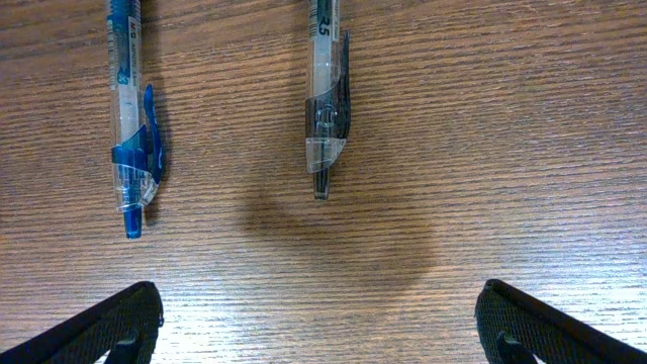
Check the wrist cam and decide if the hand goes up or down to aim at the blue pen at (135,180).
Up.
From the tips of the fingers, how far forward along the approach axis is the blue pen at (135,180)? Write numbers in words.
Three centimetres.
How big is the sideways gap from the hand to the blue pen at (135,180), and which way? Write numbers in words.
Left seven centimetres.
